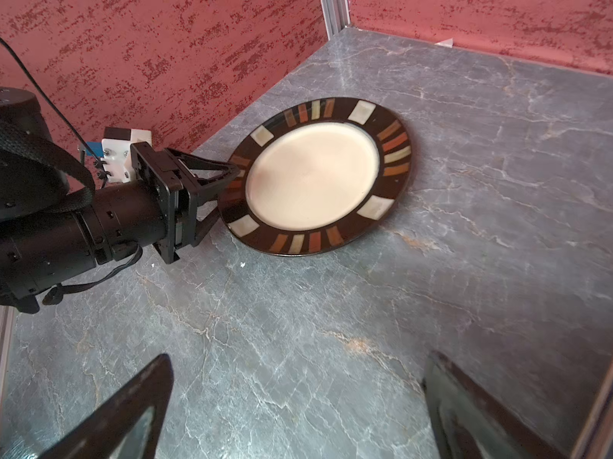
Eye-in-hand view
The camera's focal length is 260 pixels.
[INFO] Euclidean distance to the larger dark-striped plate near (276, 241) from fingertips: 17 centimetres
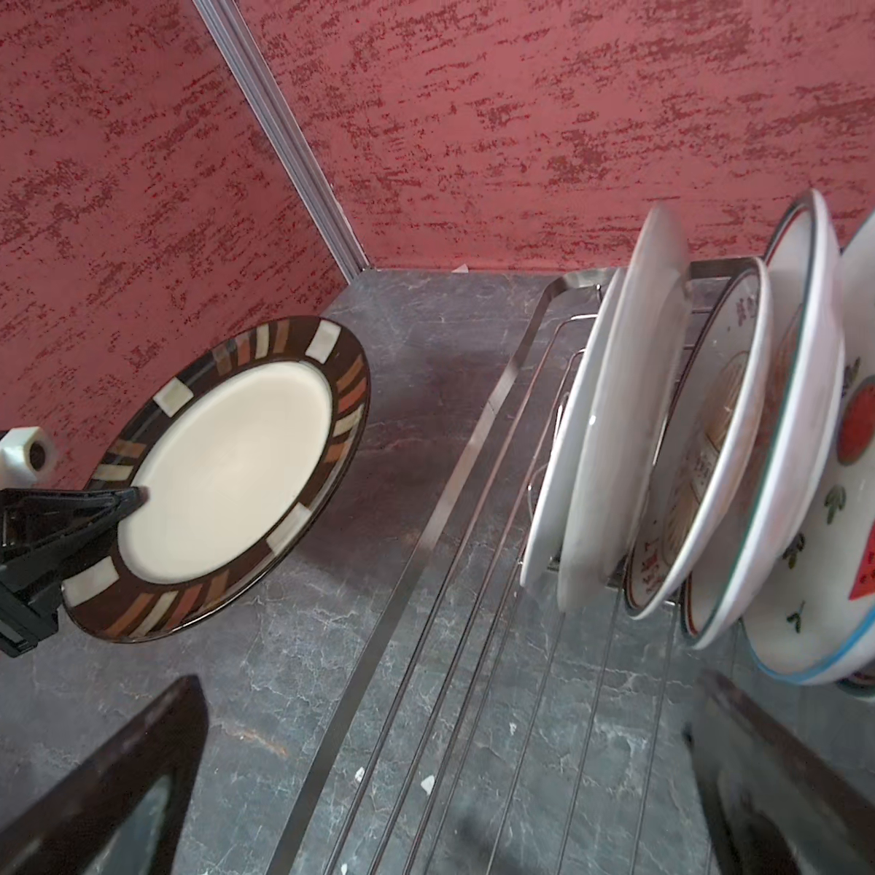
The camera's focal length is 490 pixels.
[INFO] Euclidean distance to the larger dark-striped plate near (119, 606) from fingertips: 26 centimetres
